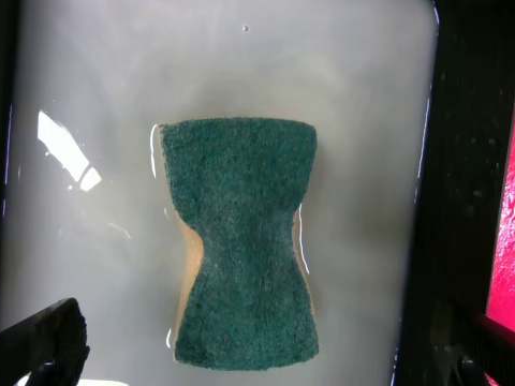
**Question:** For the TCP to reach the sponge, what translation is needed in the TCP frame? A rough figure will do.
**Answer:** Left: 1 centimetre / up: 3 centimetres / forward: 4 centimetres.

